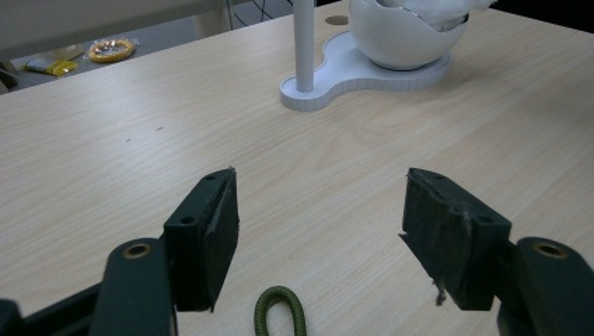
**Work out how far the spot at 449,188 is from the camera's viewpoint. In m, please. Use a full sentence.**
From the viewpoint of this photo, the spot at 449,188 is 0.087m away.

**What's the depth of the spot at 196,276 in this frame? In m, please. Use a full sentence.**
The spot at 196,276 has a depth from the camera of 0.072m.

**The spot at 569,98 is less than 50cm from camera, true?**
Yes.

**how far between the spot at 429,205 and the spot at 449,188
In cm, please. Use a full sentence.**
The distance from the spot at 429,205 to the spot at 449,188 is 0.8cm.

